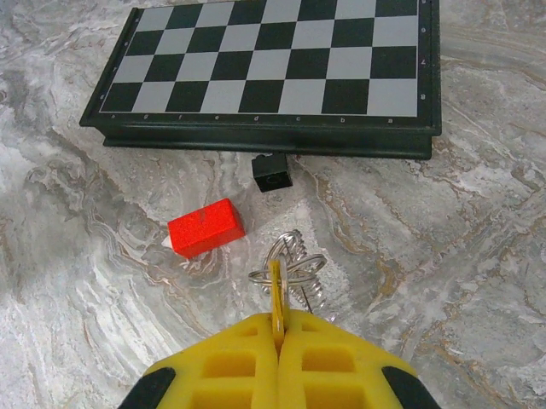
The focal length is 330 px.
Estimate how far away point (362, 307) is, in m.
0.26
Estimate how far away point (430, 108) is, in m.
0.28
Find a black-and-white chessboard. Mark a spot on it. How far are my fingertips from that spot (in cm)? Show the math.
Where the fingertips would meet: at (277, 330), depth ≈ 9.3 cm
Black-and-white chessboard: at (333, 77), depth ≈ 31.0 cm
Forward = object depth - fingertip depth = 31.0 - 9.3 = 21.7 cm
Right of the fingertips ≈ 5.4 cm
Down from the fingertips ≈ -15.5 cm
Distance = √(forward² + right² + down²) = √(21.7² + 5.4² + (-15.5)²) = 27.2 cm
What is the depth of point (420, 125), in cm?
27.2
